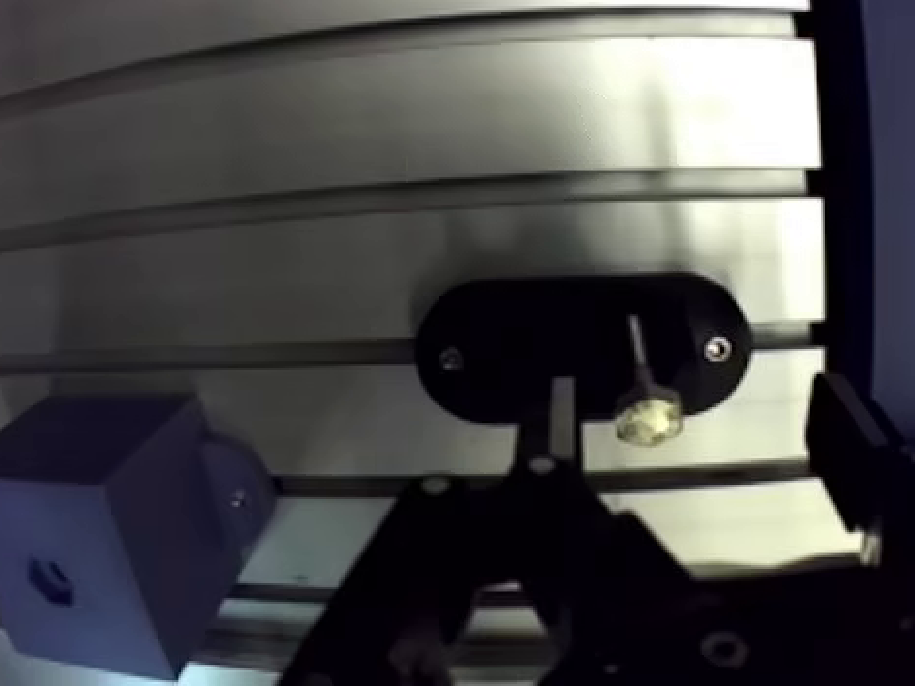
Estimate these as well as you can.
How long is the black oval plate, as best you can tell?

I'd guess 10.4 cm.

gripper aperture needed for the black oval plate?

4.3 cm or so.

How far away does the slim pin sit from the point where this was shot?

21.2 cm, roughly.

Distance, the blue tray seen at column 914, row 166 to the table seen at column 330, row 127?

Around 18.2 cm, point to point.

